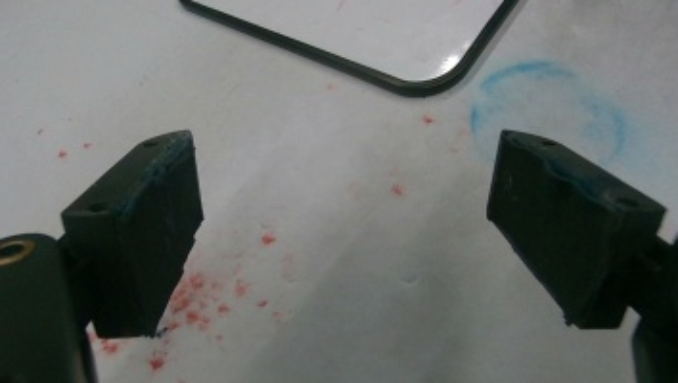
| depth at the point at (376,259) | 129 millimeters. |
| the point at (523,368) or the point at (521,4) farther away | The point at (521,4). |
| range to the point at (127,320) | 76 millimeters. |
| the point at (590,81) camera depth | 141 millimeters. |
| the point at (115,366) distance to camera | 129 millimeters. |
